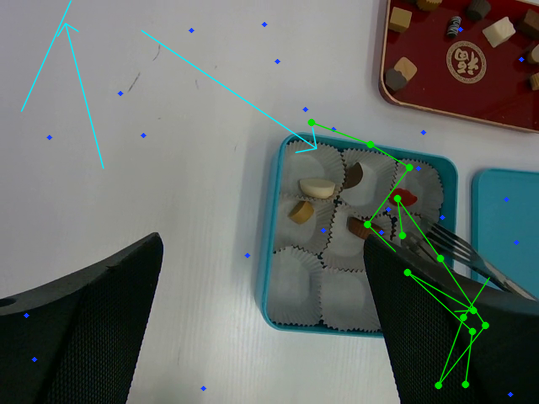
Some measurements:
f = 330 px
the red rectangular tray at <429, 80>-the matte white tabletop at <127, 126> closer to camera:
The matte white tabletop
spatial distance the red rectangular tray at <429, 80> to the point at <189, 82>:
28.3 cm
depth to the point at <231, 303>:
33.9 cm
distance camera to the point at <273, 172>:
34.6 cm
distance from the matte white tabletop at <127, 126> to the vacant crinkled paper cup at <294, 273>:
23.1 cm
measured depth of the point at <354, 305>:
35.4 cm
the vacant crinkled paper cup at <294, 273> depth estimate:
34.8 cm
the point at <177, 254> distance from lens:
33.5 cm
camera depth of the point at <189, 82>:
35.3 cm
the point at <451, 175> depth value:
33.6 cm
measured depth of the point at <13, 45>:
33.0 cm
